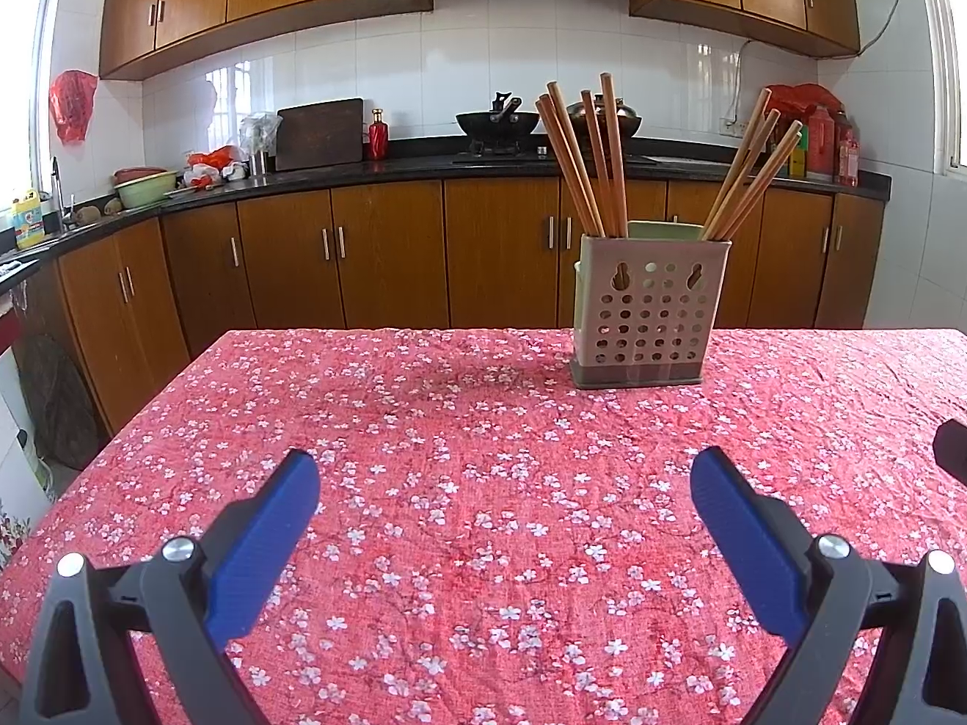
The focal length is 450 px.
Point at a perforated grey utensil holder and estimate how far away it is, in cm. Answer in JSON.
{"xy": [648, 289], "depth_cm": 36.6}
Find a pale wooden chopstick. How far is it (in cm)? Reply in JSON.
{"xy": [555, 133], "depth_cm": 29.0}
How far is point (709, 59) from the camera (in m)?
1.702
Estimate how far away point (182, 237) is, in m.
1.363
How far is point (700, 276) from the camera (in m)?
0.364
